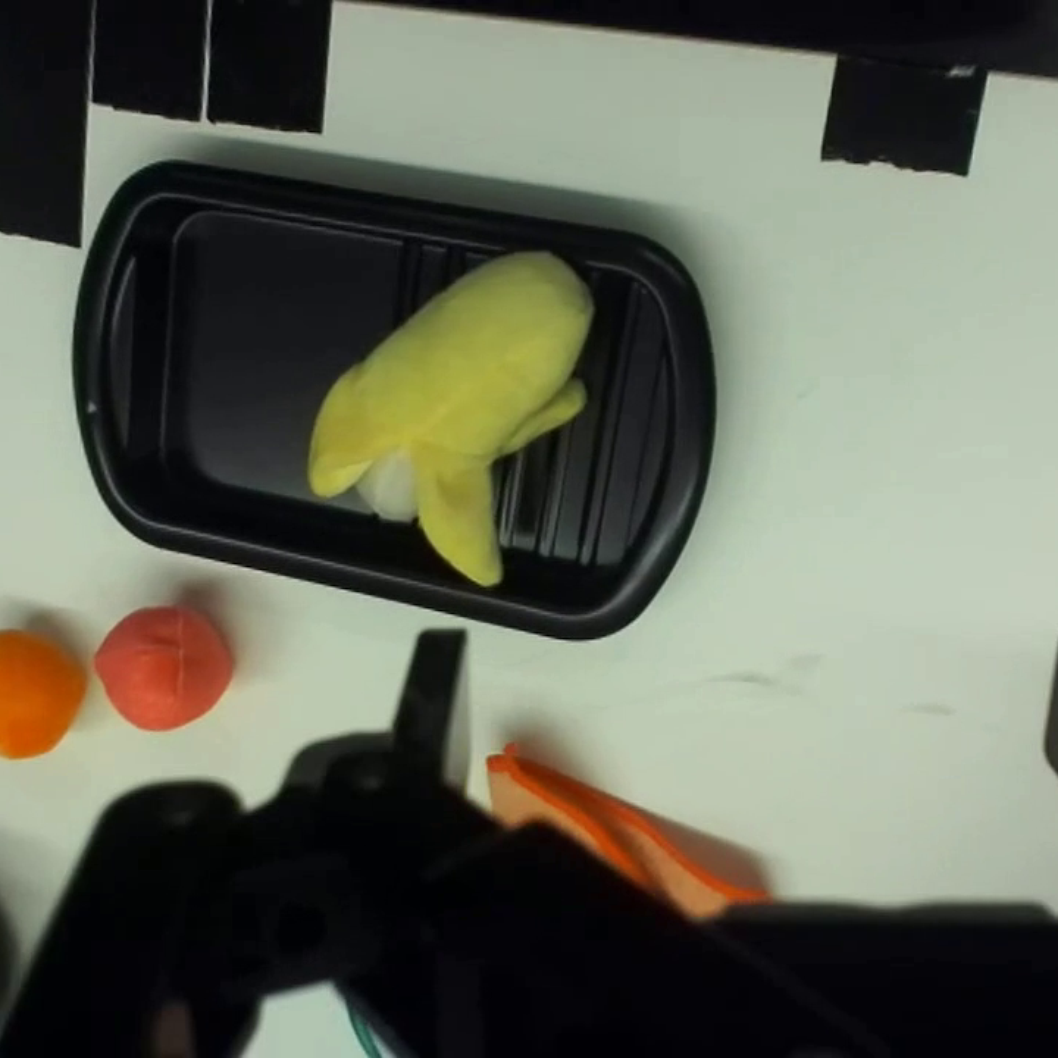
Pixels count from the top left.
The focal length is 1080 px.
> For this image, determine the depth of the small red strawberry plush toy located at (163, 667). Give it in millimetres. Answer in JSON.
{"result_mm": 438}
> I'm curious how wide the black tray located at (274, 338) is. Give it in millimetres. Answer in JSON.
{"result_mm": 152}
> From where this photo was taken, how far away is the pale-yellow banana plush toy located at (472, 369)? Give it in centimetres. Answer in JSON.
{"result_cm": 35.9}
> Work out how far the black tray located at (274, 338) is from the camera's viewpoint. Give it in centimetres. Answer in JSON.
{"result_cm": 44.0}
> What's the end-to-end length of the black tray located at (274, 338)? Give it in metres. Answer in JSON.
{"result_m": 0.256}
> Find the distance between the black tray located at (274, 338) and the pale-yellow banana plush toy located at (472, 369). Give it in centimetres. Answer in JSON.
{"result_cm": 12.1}
